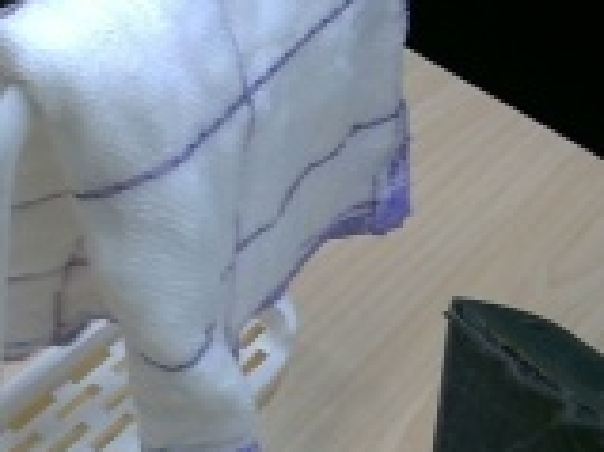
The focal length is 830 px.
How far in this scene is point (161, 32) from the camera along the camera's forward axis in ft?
0.501

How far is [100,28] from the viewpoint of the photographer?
0.469ft

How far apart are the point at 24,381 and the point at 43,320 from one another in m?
0.072

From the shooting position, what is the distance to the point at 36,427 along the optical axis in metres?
0.286

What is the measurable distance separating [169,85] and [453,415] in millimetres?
83

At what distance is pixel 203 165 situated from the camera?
0.162 m

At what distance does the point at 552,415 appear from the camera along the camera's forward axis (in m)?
0.081

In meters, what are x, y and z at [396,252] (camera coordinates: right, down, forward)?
(0.045, 0.014, 0.430)

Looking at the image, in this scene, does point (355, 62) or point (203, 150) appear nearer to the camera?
point (203, 150)

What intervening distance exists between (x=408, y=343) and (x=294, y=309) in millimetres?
54

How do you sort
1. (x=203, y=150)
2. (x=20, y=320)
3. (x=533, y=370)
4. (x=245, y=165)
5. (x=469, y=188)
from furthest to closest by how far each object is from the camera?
(x=469, y=188) → (x=20, y=320) → (x=245, y=165) → (x=203, y=150) → (x=533, y=370)

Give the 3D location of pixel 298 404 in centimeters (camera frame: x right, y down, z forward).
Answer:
(-0.2, 7.4, 34.5)

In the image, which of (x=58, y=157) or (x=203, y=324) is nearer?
(x=58, y=157)

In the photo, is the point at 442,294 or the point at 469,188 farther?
the point at 469,188

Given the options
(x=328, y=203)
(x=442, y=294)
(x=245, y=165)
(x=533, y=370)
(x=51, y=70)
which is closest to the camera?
(x=533, y=370)

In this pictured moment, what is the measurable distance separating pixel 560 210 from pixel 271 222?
1.024 feet

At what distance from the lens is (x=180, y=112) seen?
0.155m

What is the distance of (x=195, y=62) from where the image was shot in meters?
0.160

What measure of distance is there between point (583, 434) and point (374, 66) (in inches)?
6.68

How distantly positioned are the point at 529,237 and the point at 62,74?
36.6 cm

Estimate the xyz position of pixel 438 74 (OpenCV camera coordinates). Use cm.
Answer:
(8.4, -9.6, 56.6)

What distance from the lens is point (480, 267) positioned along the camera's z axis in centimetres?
44.0

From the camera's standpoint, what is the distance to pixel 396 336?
389 millimetres
